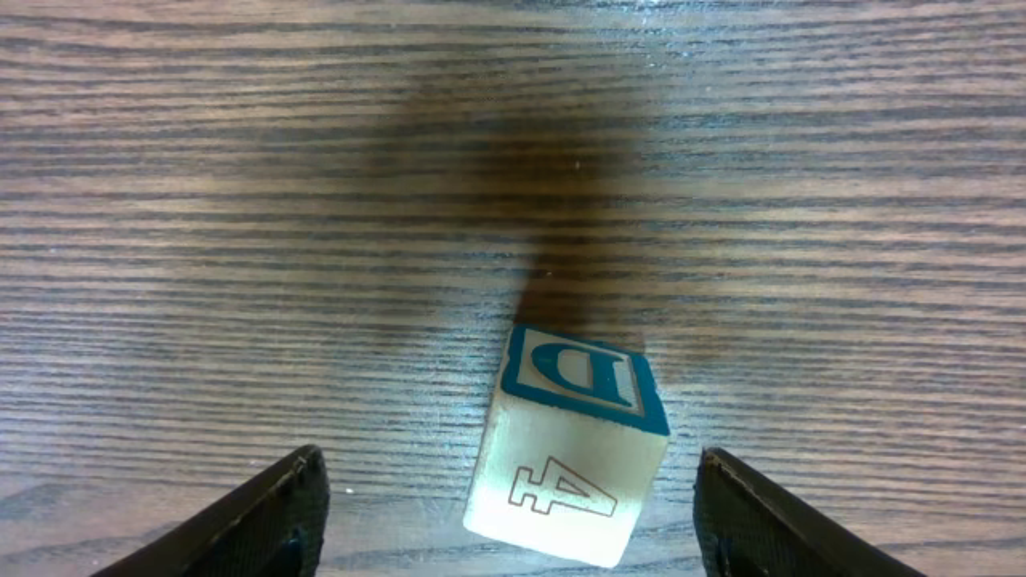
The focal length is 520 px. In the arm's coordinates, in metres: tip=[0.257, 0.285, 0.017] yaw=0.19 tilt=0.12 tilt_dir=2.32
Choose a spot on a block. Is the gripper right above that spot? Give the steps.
Block: pixel (574, 439)
Where the gripper would land: (507, 477)
Error right in the image ≈ 0.012 m
Error up in the image ≈ 0.012 m
Image right, in the arm's axes = (cos(yaw), sin(yaw)) = (cos(0.19), sin(0.19)) = (0.982, 0.189)
Image up, in the arm's axes = (-sin(yaw), cos(yaw)) = (-0.189, 0.982)
Move = error right * image right + error up * image up = 0.012 * (0.982, 0.189) + 0.012 * (-0.189, 0.982) = (0.010, 0.014) m
Target = tip + move = (0.257, 0.285) + (0.010, 0.014) = (0.267, 0.299) m
Length of the move = sqrt(0.010^2 + 0.014^2) = 0.017 m
Lined up (within 0.02 m)? 0.017 < 0.02, so yes
